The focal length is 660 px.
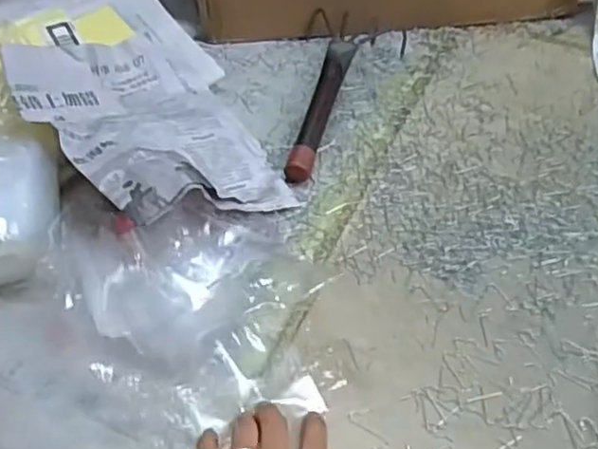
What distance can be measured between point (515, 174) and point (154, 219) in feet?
1.243

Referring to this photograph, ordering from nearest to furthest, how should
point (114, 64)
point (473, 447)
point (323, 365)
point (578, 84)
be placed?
point (473, 447) → point (323, 365) → point (114, 64) → point (578, 84)

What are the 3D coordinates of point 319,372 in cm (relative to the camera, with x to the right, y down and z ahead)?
(1.6, 11.2, 49.6)

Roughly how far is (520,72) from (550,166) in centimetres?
19.9

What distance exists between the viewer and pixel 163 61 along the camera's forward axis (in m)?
0.748

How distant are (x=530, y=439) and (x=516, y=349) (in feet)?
0.256

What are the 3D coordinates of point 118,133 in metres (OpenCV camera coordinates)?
(-0.165, -0.084, 0.610)

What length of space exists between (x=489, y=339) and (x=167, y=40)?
1.658 ft

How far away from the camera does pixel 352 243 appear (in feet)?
1.981

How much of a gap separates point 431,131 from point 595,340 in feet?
1.010

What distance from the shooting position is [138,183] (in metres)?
0.542

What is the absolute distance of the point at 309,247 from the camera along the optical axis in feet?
1.958

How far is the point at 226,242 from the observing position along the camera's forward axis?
0.579 m

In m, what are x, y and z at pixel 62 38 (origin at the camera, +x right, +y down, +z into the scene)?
(-0.264, -0.207, 0.744)

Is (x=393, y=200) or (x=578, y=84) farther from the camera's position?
(x=578, y=84)

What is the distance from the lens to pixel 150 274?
0.545m

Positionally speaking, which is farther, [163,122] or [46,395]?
[163,122]

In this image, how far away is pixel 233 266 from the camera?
56.5cm

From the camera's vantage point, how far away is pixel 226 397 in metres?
0.471

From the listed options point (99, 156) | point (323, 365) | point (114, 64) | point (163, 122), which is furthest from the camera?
point (114, 64)

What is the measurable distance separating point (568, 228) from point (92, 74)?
509 millimetres

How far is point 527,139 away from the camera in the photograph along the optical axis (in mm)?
733
